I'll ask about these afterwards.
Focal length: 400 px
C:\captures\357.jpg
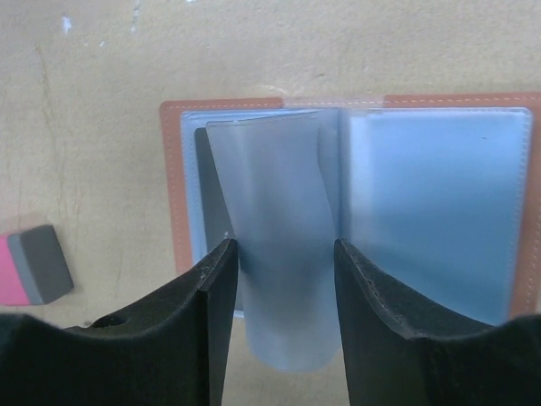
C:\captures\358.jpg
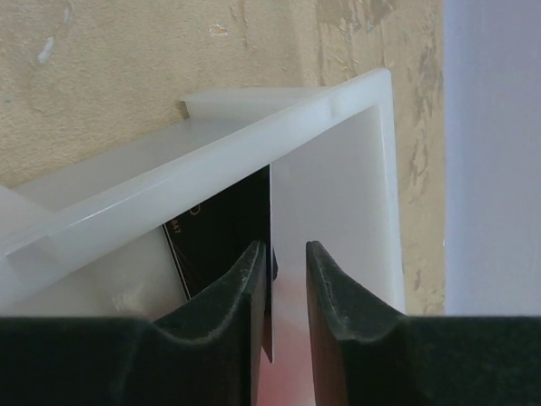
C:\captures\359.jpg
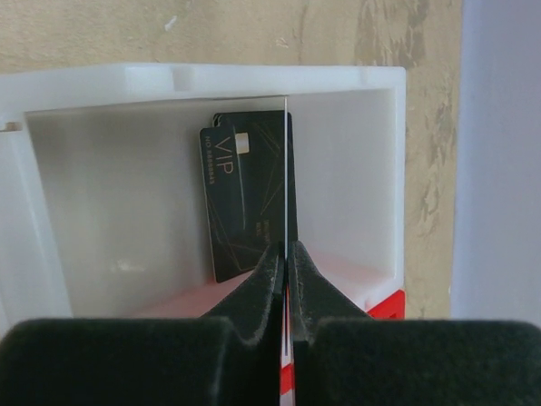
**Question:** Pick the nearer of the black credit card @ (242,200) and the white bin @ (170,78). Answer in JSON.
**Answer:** {"answer": "white bin"}

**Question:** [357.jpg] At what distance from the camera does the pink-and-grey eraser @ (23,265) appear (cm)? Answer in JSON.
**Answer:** {"answer_cm": 22.1}

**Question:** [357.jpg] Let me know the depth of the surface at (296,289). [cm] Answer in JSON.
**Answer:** {"answer_cm": 15.5}

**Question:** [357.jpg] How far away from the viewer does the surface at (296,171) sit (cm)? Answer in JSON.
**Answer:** {"answer_cm": 14.6}

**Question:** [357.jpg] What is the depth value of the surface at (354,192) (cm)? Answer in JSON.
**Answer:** {"answer_cm": 15.6}

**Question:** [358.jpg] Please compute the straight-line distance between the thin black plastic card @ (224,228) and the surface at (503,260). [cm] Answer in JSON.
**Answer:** {"answer_cm": 38.3}

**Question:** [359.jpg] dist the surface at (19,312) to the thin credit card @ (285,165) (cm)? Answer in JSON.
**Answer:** {"answer_cm": 15.5}

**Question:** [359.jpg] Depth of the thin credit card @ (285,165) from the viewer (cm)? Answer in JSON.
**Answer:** {"answer_cm": 24.3}

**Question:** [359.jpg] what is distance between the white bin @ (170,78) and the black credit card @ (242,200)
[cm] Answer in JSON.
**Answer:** {"answer_cm": 11.8}

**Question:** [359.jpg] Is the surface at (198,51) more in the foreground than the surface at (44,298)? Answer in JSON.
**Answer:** {"answer": false}

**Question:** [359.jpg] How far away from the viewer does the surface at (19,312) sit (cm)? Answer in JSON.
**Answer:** {"answer_cm": 13.6}

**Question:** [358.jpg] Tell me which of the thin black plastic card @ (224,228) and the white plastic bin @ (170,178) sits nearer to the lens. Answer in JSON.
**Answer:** {"answer": "white plastic bin"}

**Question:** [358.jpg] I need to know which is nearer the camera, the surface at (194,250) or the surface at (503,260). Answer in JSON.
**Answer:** {"answer": "surface at (194,250)"}

